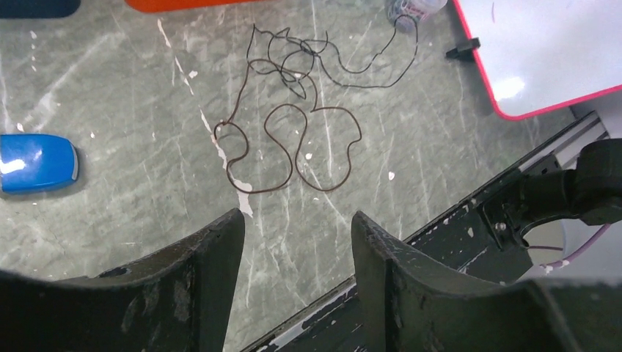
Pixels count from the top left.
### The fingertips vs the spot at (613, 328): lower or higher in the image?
Higher.

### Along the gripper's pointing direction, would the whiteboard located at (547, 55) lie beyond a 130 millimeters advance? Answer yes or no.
Yes.

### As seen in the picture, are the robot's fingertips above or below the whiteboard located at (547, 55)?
Below.

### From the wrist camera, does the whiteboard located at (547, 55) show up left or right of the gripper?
Right.

